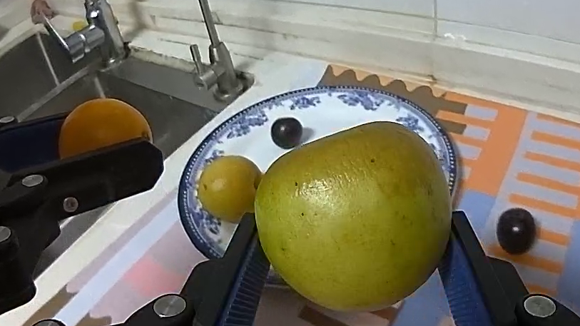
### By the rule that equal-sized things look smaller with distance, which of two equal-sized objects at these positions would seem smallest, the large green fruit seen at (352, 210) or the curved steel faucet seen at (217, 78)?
the curved steel faucet

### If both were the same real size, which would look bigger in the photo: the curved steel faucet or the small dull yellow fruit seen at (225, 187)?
the small dull yellow fruit

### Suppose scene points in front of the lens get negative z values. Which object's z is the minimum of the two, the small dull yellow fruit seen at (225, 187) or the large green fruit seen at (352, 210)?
the small dull yellow fruit

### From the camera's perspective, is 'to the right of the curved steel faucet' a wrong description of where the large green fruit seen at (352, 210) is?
no

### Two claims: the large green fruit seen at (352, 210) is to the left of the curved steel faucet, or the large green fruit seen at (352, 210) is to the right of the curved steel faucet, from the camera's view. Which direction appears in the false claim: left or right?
left

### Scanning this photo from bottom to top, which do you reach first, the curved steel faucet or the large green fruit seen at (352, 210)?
the large green fruit

